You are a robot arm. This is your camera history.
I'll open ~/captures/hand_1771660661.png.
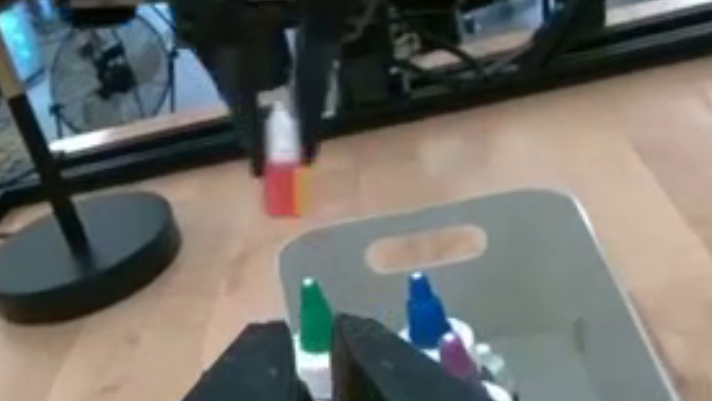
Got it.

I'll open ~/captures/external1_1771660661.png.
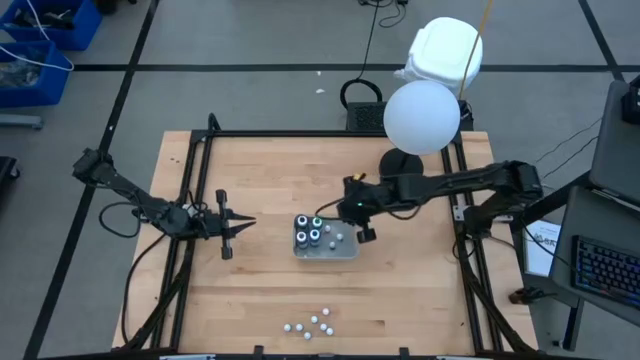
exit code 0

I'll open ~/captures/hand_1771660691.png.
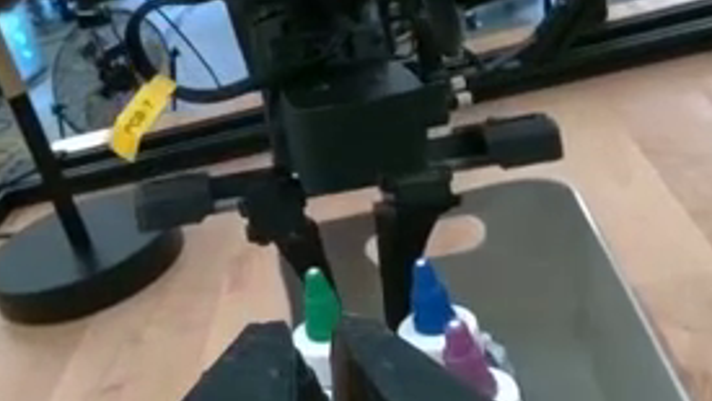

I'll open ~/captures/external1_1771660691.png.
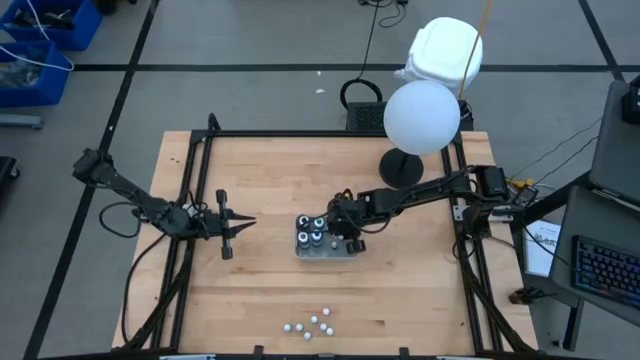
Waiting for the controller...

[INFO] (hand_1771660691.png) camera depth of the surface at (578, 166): 61.0 cm
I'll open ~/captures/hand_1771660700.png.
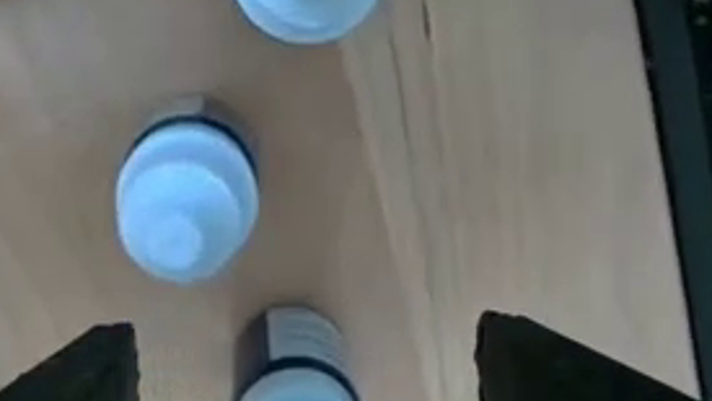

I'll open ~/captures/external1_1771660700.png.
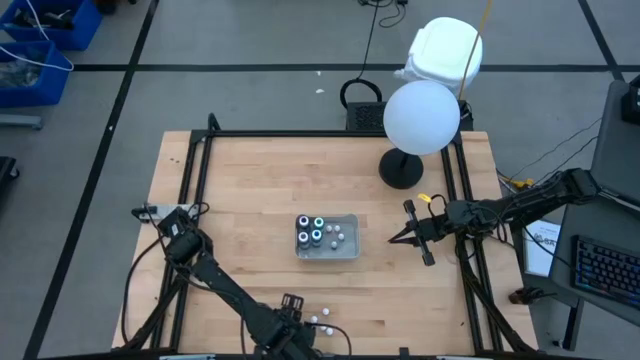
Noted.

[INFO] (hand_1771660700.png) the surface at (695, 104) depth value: 14.0 cm
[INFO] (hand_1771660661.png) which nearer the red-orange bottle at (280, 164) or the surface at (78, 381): the red-orange bottle at (280, 164)
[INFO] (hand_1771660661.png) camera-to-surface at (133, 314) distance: 56.1 cm
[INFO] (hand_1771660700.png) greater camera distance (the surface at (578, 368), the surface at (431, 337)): the surface at (431, 337)
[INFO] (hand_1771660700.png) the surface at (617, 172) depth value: 14.0 cm
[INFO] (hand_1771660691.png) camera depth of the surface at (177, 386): 47.7 cm
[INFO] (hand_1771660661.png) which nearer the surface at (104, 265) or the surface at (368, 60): the surface at (104, 265)
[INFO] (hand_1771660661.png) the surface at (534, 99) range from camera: 74.8 cm
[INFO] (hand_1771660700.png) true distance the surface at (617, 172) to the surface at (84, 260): 8.7 cm
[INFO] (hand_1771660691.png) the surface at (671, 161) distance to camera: 58.8 cm
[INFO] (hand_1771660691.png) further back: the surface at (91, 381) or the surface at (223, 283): the surface at (223, 283)
